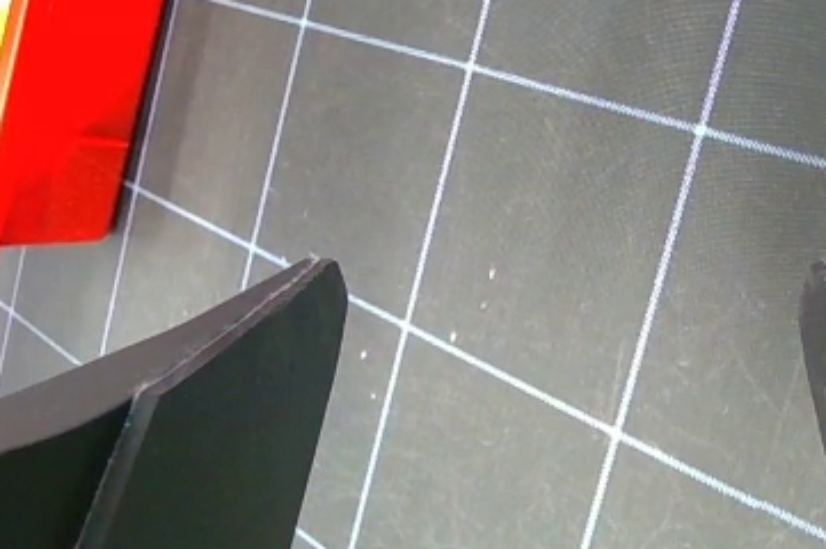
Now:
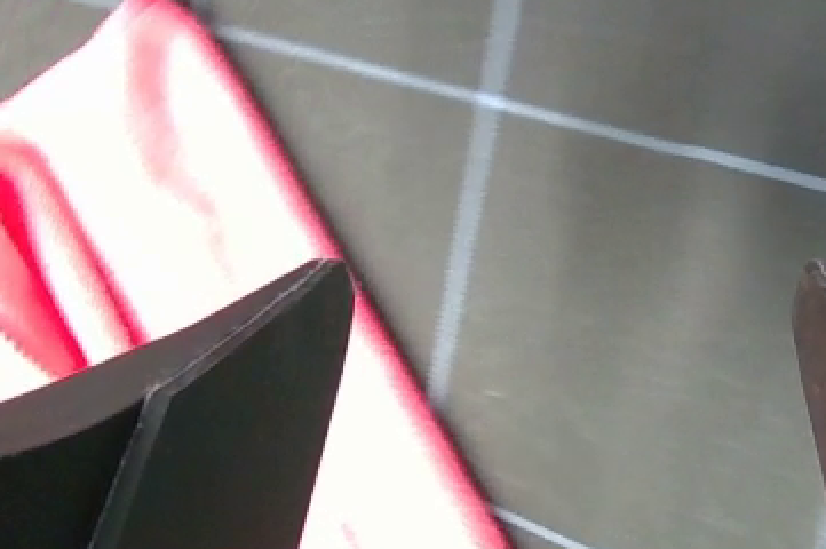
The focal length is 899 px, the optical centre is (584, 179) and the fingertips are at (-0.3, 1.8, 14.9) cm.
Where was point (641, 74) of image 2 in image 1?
[823, 111]
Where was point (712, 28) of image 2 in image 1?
out of view
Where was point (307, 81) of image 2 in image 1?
[555, 111]
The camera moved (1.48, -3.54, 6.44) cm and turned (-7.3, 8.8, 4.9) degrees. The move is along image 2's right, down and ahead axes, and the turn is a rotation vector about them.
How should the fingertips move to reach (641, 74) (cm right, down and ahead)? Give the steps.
Same point in image 1: (823, 111)
Lens distortion: small
Without the rotation = (823, 111) rotated by (7.3, -8.8, -4.9) degrees = (672, -17)
Shift in y = -17 - 74 = -91 px
Pixels from centre = -17 - 179 = -196 px
Depth = (focal length * move down - pixels from centre * move ahead) / shift = (899 * (-3.54) - (-196) * 6.44) / (-91) = (-3182.46 - (-1262.24)) / (-91) = -1920.22 / (-91) = 21.1 cm
Right of the camera = (x - centre x) * depth / focal length = (641 - 584) * 21.1 / 899 = 1.3 cm
Down from the camera = (y - centre y) * depth / focal length = (74 - 179) * 21.1 / 899 = -2.5 cm
From the fingertips = (right, down, depth) - fingertips = (1.3, -2.5, 21.1) - (-0.3, 1.8, 14.9) = (1.6, -4.3, 6.2) cm
Is that point where the fingertips would close? no
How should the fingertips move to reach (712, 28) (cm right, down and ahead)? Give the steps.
Same point in image 1: out of view, so can't triangulate
Estimated depth ~ 20.5 cm
Right of the camera = (x - centre x) * depth / focal length = (712 - 584) * 20.5 / 899 = 2.9 cm
Down from the camera = (y - centre y) * depth / focal length = (28 - 179) * 20.5 / 899 = -3.4 cm
From the fingertips = (right, down, depth) - fingertips = (2.9, -3.4, 20.5) - (-0.3, 1.8, 14.9) = (3.2, -5.2, 5.6) cm
Is that point where the fingertips would close? no
